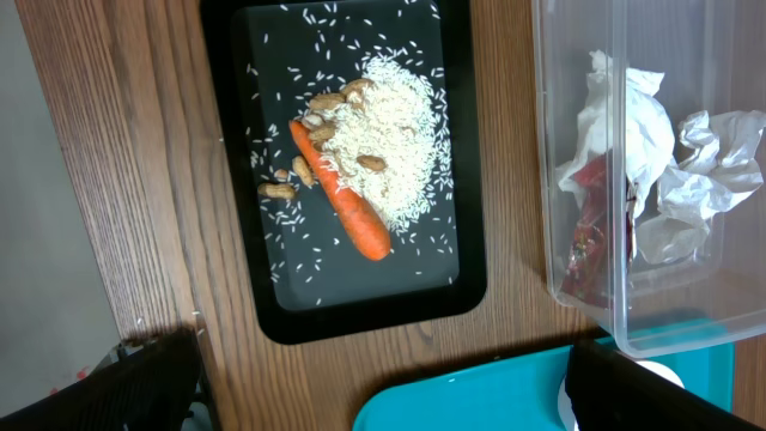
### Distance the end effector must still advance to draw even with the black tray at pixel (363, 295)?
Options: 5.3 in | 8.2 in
8.2 in

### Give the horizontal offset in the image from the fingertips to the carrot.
Left 0.6 in.

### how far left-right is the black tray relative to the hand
Left 0.7 in.

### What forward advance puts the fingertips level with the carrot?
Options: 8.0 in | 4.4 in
8.0 in

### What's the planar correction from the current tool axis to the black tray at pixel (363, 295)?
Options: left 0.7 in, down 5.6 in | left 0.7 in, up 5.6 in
left 0.7 in, down 5.6 in

